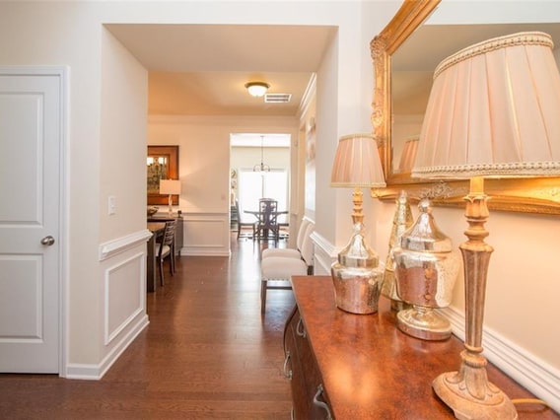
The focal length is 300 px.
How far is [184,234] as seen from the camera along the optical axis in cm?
587

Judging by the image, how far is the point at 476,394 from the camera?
2.02 ft

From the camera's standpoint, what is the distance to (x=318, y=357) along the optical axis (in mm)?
796

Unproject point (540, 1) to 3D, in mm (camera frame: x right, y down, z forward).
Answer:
(615, -493, 732)

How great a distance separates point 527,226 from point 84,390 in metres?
2.48

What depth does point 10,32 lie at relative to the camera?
1921mm

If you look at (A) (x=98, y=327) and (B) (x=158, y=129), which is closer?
(A) (x=98, y=327)

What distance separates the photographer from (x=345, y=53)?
76.5 inches

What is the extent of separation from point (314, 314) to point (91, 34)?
89.0 inches

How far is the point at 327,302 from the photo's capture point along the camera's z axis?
1185mm

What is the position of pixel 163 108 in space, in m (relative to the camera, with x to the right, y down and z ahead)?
(-2.11, -1.81, 5.29)

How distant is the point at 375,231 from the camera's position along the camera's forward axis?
1.71m

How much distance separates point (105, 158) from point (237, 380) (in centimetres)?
180

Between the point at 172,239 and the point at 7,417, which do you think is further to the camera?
the point at 172,239

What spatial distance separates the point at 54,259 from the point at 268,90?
11.3ft

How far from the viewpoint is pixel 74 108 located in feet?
6.41

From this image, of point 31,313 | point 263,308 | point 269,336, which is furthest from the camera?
point 263,308

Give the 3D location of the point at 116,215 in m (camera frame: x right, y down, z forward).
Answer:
(-1.24, 0.04, 2.22)

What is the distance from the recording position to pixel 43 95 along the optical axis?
6.37 feet

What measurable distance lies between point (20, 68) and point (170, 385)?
7.67 feet

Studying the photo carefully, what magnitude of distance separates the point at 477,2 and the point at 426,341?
1008mm

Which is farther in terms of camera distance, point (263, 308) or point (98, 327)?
point (263, 308)

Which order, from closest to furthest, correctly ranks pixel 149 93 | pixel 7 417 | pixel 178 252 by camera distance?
pixel 7 417 → pixel 149 93 → pixel 178 252
